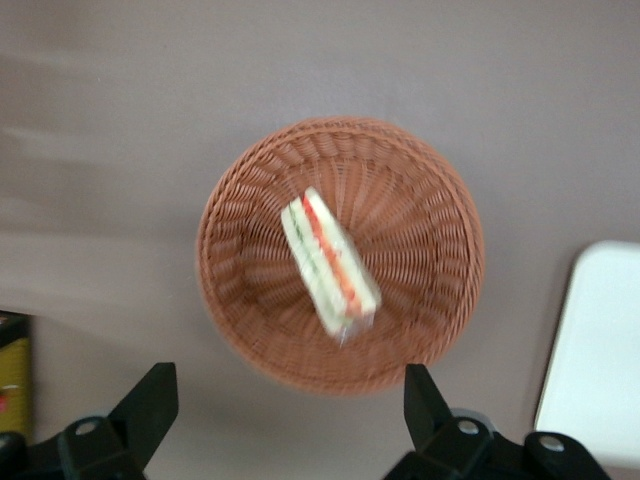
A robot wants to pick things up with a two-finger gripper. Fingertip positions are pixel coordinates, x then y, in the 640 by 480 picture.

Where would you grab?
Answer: [[321, 329], [368, 256]]

